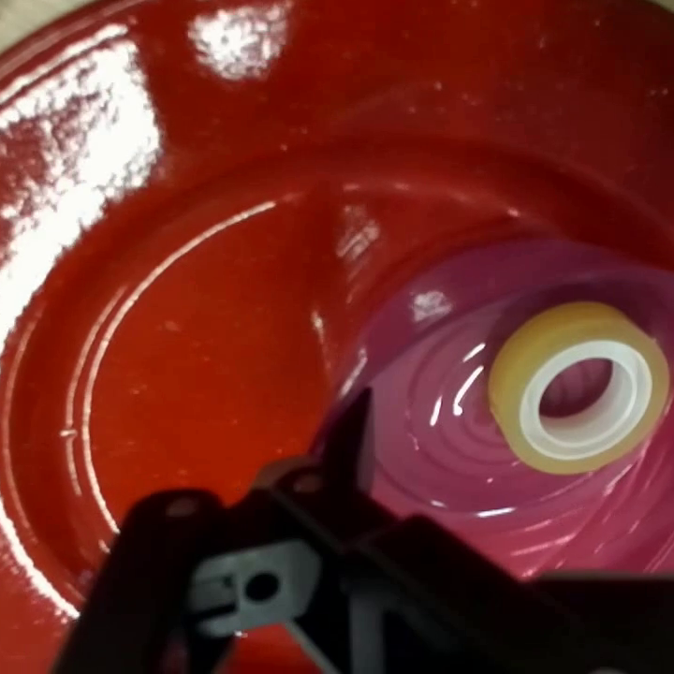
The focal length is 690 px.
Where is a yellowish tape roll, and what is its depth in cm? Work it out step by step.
Location: (582, 330)
Opposite edges: (501, 428), (655, 343)
Size in pixels = √((655 - 501)² + (428 - 343)²) = 176 px
Actual size ≈ 4.4 cm
Distance from the camera = focal length · actual size / size in pixels = 690 · 4.4 / 176 = 17.3 cm
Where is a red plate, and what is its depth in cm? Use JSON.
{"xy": [141, 226], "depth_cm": 15.0}
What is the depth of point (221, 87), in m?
0.135
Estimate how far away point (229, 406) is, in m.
0.180
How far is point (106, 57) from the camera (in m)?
0.129
